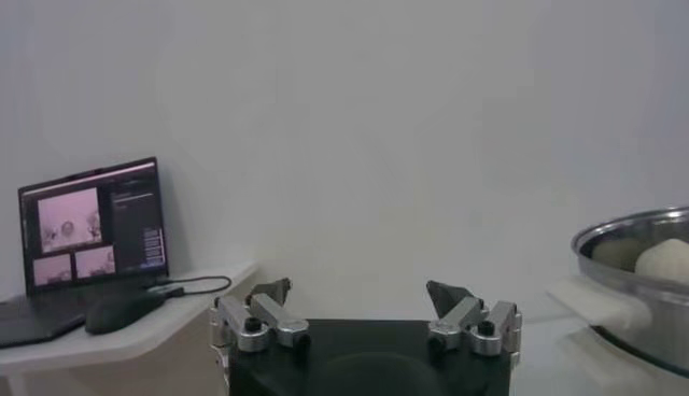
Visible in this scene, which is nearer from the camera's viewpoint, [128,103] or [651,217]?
[651,217]

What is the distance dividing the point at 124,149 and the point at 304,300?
51.4 centimetres

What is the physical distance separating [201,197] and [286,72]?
314 millimetres

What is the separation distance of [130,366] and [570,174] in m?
1.01

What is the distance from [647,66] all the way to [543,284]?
1.366 ft

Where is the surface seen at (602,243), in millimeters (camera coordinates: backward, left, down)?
(-425, -310, 54)

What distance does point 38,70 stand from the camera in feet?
2.60

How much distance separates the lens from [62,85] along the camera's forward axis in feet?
2.58

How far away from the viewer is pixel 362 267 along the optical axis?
2.308ft

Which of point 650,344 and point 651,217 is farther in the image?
point 651,217

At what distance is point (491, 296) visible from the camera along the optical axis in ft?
2.19

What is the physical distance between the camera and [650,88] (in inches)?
23.64

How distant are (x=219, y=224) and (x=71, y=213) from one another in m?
0.34

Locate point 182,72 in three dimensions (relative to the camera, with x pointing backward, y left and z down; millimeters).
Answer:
(-738, 344, -266)

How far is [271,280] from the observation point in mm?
736

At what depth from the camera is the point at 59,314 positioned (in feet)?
1.83

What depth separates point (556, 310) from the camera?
2.116 ft

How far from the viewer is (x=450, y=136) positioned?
25.99 inches

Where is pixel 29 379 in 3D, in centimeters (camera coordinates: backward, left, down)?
(-85.5, 77.0, 43.7)

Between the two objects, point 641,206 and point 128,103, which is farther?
point 128,103

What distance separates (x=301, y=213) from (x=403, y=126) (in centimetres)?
26.2

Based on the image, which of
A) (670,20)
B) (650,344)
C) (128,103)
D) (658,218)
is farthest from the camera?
(128,103)

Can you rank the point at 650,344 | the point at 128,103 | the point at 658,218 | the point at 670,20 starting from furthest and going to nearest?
1. the point at 128,103
2. the point at 670,20
3. the point at 658,218
4. the point at 650,344
